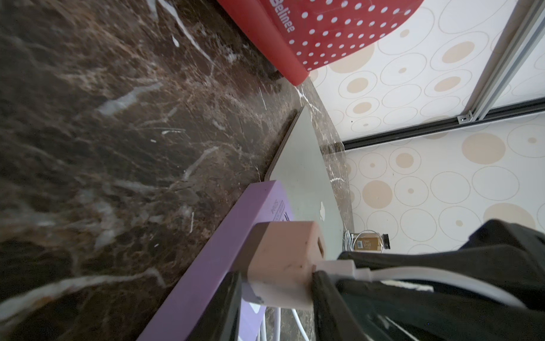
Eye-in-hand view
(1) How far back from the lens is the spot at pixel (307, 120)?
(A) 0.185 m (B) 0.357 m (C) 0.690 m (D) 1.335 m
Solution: B
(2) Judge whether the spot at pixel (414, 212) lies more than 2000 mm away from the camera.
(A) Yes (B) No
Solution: B
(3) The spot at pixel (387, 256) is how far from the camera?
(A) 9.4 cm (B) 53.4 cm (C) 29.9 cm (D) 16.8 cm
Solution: A
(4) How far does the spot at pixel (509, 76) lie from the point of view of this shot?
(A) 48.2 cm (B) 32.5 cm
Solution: A
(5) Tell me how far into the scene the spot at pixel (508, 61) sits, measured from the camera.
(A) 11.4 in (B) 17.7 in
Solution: B
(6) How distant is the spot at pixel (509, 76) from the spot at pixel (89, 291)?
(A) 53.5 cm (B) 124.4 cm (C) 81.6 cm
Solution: C
